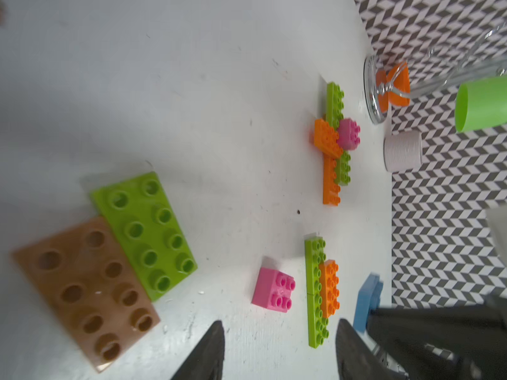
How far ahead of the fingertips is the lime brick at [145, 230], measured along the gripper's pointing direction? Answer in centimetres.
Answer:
3.5 centimetres
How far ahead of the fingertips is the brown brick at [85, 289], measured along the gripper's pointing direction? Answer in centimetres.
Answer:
0.7 centimetres
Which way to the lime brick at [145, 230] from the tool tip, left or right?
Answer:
left
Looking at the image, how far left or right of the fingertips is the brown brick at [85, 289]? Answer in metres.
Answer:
0.082 metres left
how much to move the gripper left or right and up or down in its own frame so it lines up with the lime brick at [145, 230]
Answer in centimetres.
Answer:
6.7 centimetres left / 2.2 centimetres up
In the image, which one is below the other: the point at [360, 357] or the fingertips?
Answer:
the point at [360, 357]
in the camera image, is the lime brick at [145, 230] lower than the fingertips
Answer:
no
